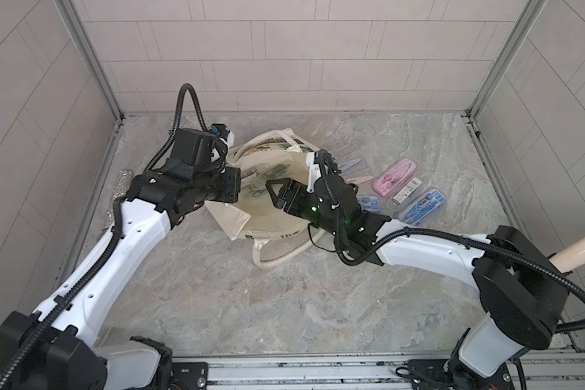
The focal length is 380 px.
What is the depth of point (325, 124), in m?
1.184
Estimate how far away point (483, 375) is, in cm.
61.5
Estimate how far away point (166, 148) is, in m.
0.594
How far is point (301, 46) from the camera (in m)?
1.063
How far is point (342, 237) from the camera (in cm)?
65.8
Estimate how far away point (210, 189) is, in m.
0.648
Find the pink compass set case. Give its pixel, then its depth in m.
(385, 187), 1.023 m
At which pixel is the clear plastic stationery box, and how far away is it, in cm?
(412, 185), 101.3 cm
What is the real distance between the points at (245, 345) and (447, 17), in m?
0.938
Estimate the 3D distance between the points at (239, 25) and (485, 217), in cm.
82.2
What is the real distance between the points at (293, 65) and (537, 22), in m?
0.646
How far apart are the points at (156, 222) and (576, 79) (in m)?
0.937
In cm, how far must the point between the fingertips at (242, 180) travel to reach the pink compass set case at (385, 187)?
43.5
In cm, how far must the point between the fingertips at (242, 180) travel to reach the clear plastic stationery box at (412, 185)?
49.1
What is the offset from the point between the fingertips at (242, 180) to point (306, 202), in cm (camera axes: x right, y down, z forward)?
13.0, 3.8, -6.0
